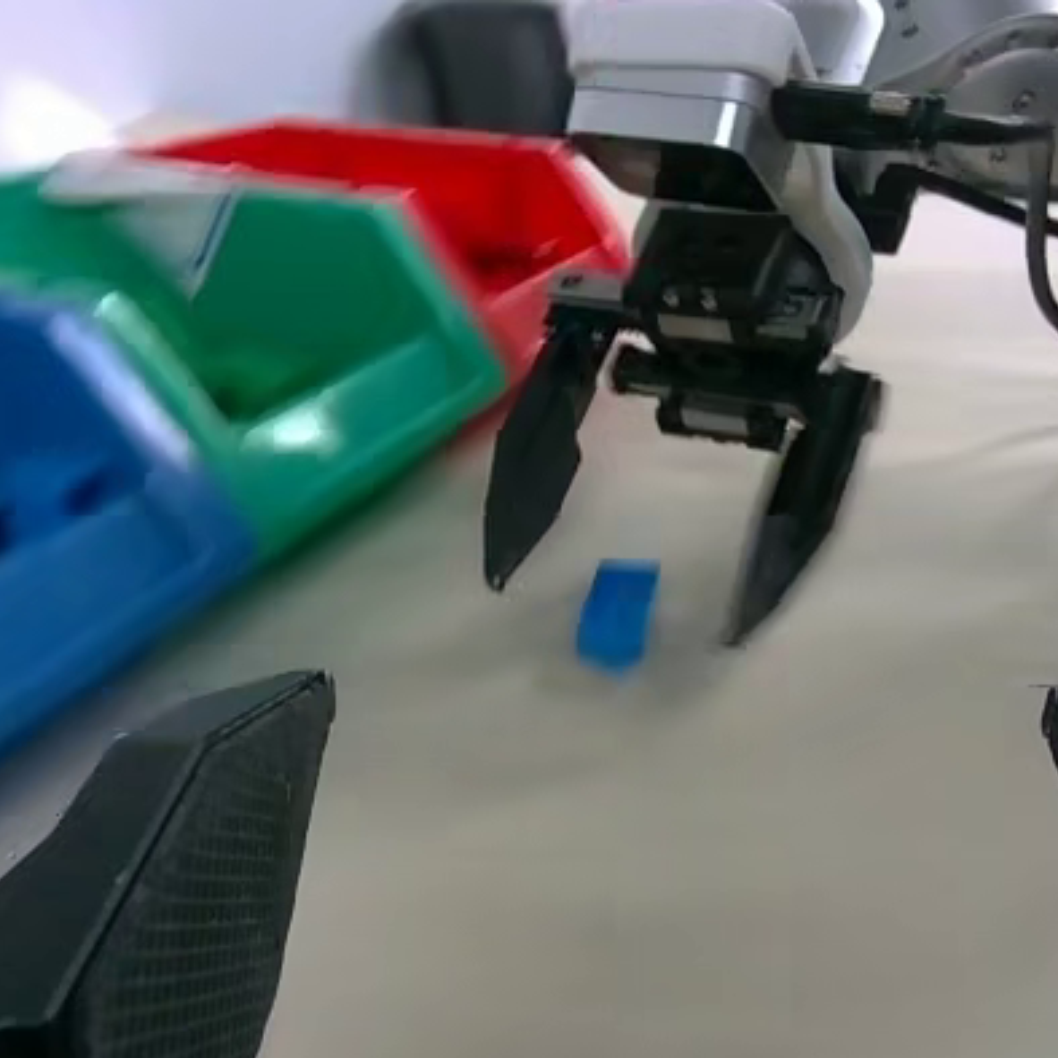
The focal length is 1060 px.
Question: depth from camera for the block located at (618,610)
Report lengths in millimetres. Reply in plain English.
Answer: The block located at (618,610) appears at a camera distance of 240 millimetres.

